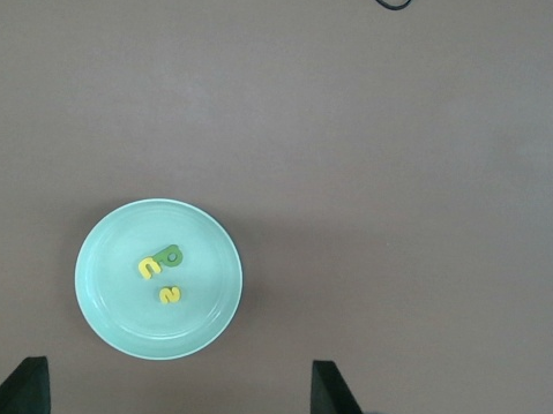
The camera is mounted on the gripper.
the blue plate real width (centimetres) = 19.9
